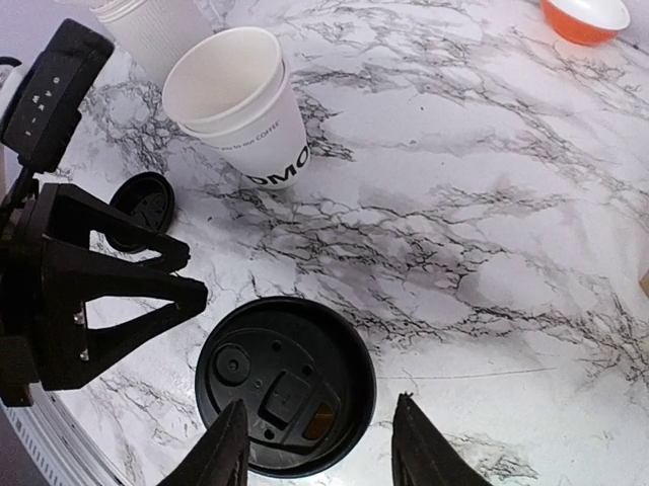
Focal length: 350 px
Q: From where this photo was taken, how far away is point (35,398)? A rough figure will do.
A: Around 32 centimeters.
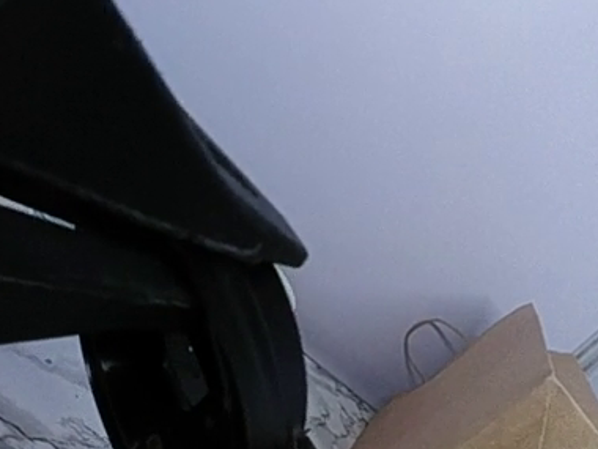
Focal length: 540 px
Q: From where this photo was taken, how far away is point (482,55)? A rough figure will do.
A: Around 58 centimeters.
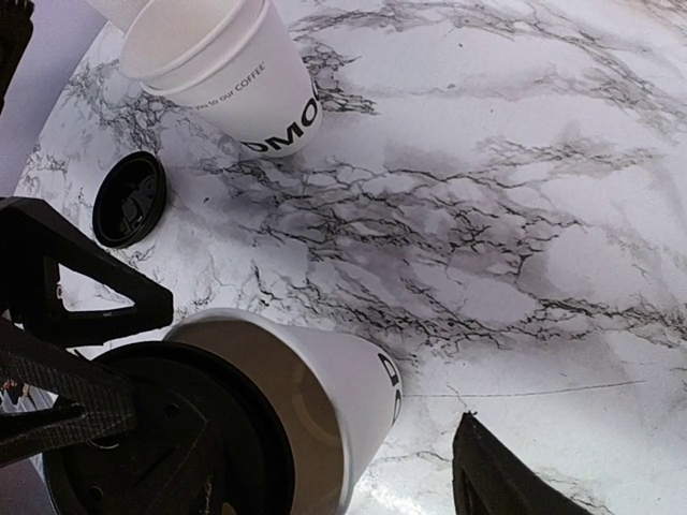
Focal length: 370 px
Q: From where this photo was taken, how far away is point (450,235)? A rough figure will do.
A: Around 21 centimeters.
